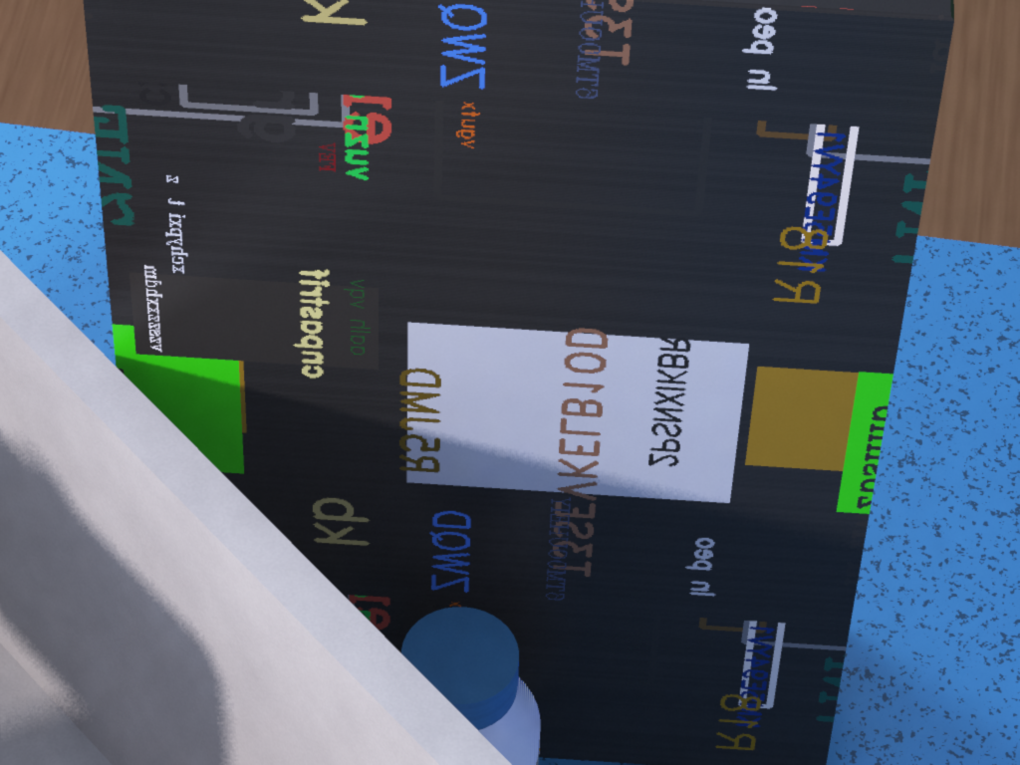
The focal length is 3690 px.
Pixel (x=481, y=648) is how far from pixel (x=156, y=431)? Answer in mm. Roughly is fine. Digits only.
107
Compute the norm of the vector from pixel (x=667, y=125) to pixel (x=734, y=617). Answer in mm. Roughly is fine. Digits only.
191
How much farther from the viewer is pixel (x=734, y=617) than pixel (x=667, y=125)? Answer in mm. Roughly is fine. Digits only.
147
